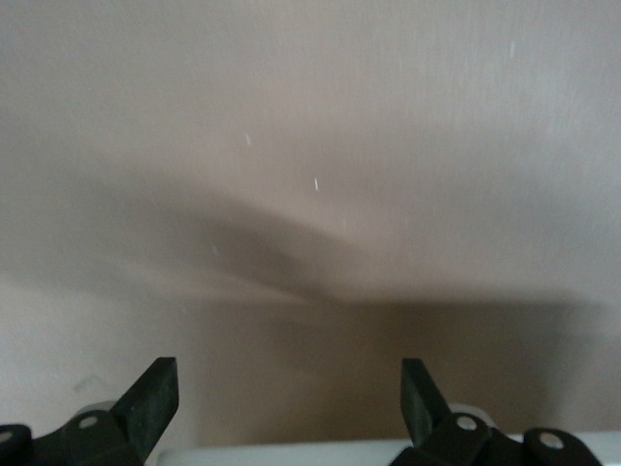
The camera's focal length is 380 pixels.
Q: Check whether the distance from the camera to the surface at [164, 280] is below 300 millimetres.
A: Yes.
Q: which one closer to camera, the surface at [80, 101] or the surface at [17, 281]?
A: The surface at [80, 101].
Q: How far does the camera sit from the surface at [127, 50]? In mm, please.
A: 146 millimetres.
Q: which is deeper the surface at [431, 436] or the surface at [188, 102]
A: The surface at [188, 102].
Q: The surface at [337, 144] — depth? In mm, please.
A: 164 millimetres.
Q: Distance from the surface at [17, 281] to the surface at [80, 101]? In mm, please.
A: 101 millimetres.
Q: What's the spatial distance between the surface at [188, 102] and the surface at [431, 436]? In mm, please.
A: 145 millimetres.
